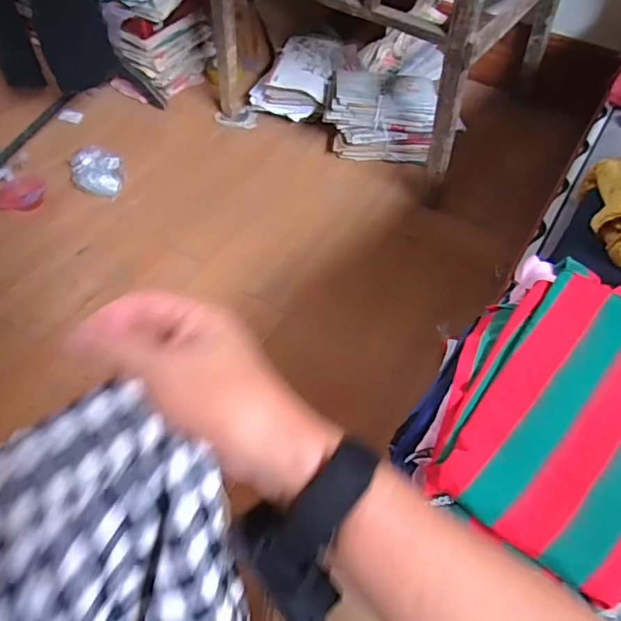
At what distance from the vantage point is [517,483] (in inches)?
17.89

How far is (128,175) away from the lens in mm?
1661

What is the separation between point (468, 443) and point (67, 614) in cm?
33.3

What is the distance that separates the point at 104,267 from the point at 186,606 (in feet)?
4.228

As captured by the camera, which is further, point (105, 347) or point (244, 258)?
point (244, 258)

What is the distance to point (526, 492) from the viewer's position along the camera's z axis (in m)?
0.451

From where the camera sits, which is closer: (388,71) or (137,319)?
(137,319)

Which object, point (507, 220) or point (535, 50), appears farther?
point (535, 50)

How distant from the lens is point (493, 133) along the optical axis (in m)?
1.882

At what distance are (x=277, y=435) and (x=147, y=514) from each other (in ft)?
0.312

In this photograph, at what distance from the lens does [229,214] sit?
5.172 ft

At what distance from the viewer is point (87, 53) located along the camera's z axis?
1.555 m

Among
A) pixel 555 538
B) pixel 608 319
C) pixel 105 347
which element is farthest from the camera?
pixel 608 319

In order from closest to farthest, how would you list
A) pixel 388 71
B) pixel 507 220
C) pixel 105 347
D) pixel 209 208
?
pixel 105 347 < pixel 507 220 < pixel 209 208 < pixel 388 71

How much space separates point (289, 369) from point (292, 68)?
1.036 m

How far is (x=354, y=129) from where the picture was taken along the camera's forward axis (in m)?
1.613

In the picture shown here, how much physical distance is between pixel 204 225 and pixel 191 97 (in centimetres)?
62.2

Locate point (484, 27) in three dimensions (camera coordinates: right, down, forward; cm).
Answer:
(37.8, -61.4, 115.9)

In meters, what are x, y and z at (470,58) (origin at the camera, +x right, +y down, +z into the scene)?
(0.360, -0.565, 1.200)

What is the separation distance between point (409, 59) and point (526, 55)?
374 millimetres

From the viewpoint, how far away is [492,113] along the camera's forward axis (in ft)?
6.151

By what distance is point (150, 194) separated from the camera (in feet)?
5.349

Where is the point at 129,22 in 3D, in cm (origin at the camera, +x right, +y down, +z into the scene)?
(-56.8, -90.2, 167.4)
